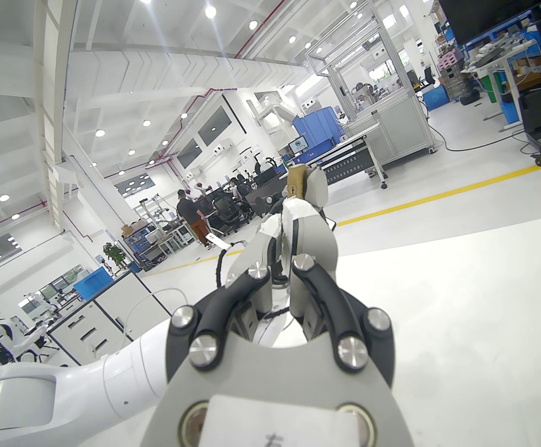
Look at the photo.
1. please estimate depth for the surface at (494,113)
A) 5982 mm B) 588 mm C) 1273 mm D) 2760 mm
D
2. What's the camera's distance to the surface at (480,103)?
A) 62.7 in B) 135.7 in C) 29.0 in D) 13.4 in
B
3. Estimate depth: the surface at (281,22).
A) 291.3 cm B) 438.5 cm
B
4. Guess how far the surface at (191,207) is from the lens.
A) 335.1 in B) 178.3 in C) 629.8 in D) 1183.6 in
B
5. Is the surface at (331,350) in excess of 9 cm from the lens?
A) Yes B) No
B
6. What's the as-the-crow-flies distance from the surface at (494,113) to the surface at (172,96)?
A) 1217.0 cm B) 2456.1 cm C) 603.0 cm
C
